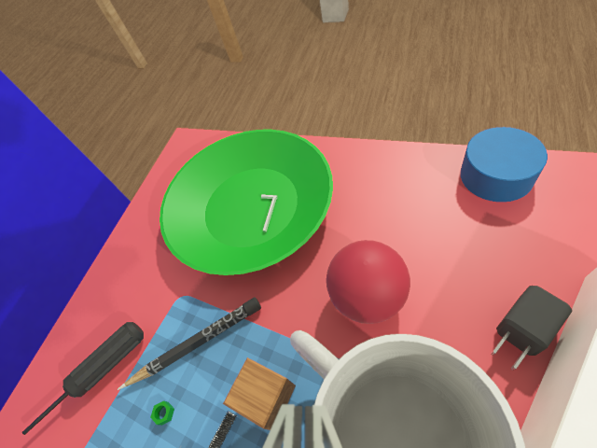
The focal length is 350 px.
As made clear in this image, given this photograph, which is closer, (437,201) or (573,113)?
(437,201)

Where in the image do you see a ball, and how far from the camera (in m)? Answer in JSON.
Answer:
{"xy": [367, 282], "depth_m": 0.216}

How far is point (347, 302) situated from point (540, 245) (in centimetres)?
15.8

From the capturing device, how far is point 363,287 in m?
0.217

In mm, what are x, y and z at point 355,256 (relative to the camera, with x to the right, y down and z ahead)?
(37, 21, 226)

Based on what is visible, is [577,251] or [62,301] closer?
[577,251]

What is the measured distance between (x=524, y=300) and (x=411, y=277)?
0.242ft

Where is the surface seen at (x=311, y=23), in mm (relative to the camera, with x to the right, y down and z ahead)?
(80, -1277, 2256)

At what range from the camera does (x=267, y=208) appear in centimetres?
32.6

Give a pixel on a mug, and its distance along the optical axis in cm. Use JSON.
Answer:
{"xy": [409, 395], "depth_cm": 22.3}

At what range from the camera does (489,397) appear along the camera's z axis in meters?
0.146

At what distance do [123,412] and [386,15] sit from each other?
243.7 centimetres

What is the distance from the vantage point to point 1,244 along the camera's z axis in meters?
0.473

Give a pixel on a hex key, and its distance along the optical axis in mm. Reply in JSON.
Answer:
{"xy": [270, 211], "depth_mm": 320}

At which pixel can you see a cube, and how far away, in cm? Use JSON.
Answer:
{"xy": [258, 394], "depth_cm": 21.6}

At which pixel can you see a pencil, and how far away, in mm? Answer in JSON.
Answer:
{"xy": [195, 342], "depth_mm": 263}

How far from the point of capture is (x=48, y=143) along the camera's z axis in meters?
0.513

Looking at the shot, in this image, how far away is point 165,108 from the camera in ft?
6.772

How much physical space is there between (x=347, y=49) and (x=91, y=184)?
6.009 ft

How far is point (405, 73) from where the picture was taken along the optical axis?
71.66 inches

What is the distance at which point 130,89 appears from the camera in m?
2.256

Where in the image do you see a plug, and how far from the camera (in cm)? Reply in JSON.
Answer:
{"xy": [533, 322], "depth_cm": 21.1}
